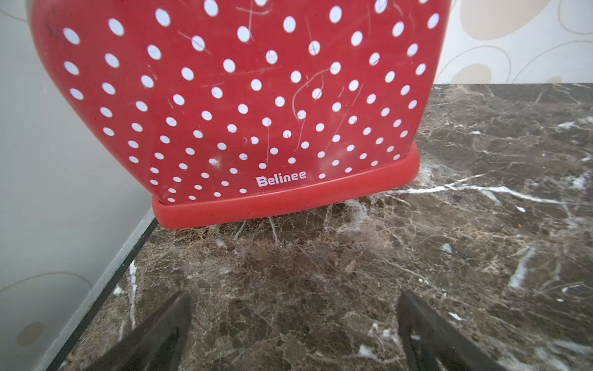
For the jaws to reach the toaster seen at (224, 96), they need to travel 4.1 cm left, 7.7 cm up and 7.1 cm forward.
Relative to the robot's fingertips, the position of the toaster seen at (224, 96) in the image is higher.
